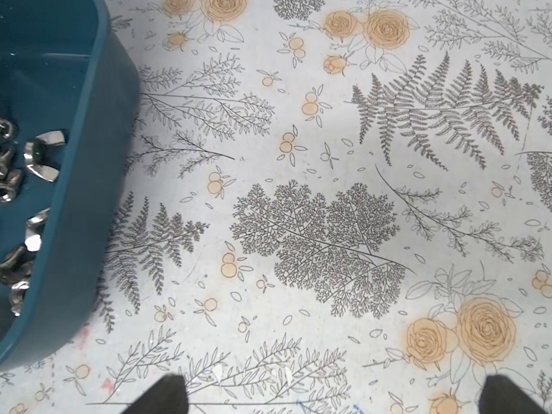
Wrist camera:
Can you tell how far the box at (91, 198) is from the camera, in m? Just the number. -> 0.227
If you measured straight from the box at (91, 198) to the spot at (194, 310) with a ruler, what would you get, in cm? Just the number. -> 9.1
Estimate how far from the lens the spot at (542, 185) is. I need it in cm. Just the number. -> 21.5
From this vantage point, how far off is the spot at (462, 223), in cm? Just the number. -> 21.9
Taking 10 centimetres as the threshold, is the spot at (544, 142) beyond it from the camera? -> yep
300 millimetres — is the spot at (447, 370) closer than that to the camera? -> yep
